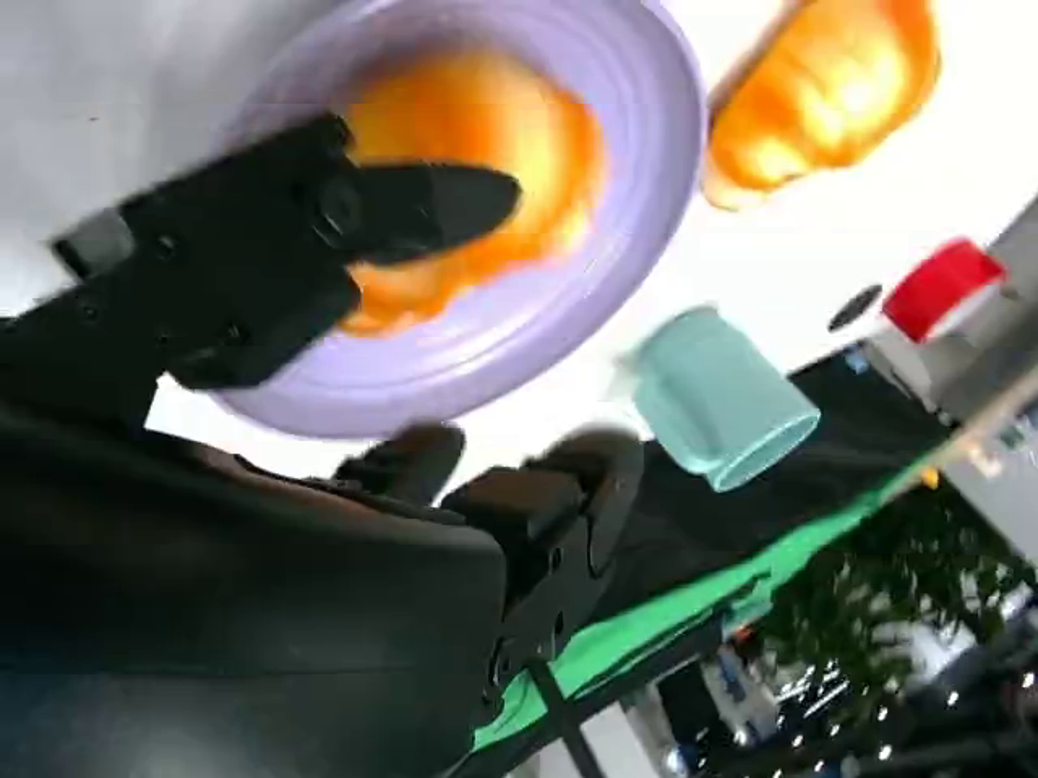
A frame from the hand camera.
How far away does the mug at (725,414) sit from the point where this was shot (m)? That's 0.359 m.
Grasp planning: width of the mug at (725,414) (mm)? roughly 110 mm
